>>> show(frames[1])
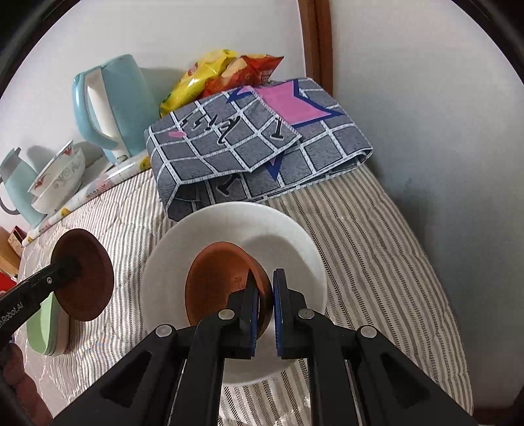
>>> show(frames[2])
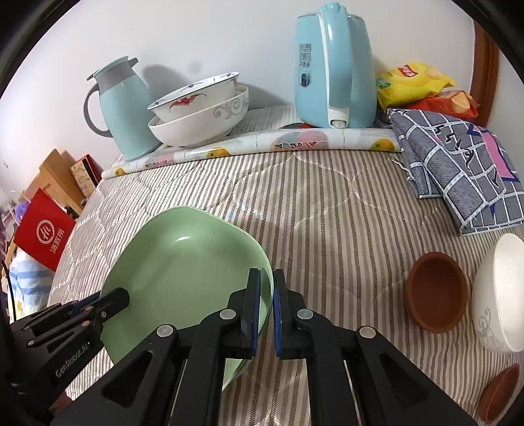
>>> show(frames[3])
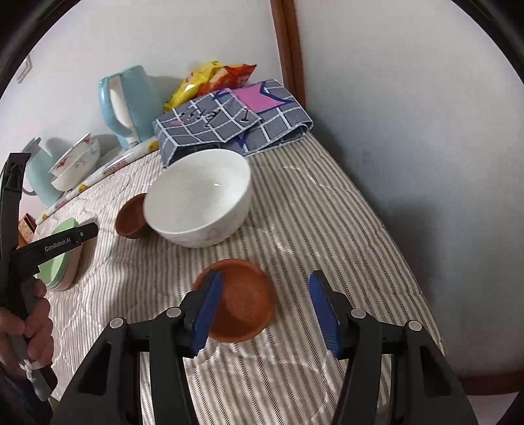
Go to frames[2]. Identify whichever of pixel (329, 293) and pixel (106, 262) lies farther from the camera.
pixel (106, 262)

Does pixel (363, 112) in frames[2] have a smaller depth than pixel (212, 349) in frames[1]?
no

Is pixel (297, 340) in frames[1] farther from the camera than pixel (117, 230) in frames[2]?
no

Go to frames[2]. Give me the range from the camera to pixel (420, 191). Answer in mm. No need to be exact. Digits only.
191

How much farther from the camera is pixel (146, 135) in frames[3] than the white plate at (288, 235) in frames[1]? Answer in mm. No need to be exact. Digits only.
246

